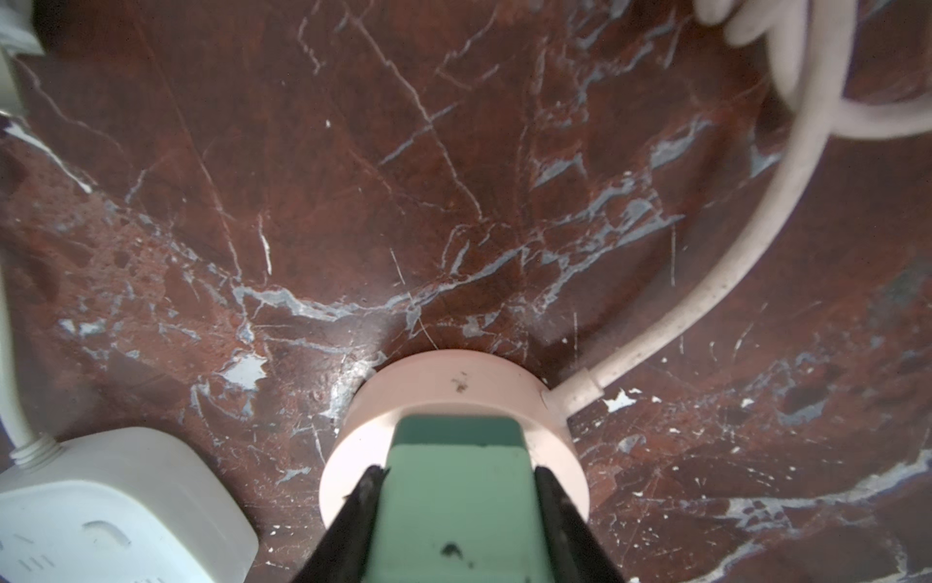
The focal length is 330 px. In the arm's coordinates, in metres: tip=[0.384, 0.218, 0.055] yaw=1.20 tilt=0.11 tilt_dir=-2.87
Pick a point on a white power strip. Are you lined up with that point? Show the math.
White power strip: pixel (121, 513)
Going straight down, the gripper lands at: (457, 380)
Offset right in the picture: about -0.131 m
Offset up in the picture: about -0.041 m
Picture right, in the arm's axes = (cos(yaw), sin(yaw)) = (cos(1.20), sin(1.20)) = (0.362, 0.932)
Picture up, in the arm's axes = (-sin(yaw), cos(yaw)) = (-0.932, 0.362)
Move = offset right * picture right + offset up * picture up = -0.131 * (0.362, 0.932) + (-0.041) * (-0.932, 0.362) = (-0.009, -0.137) m
Goal = tip + move = (0.384, 0.218) + (-0.009, -0.137) = (0.375, 0.081) m
Length of the move = sqrt((-0.009)^2 + (-0.137)^2) = 0.137 m
Lined up (within 0.02 m)? 0.137 >= 0.02, so no
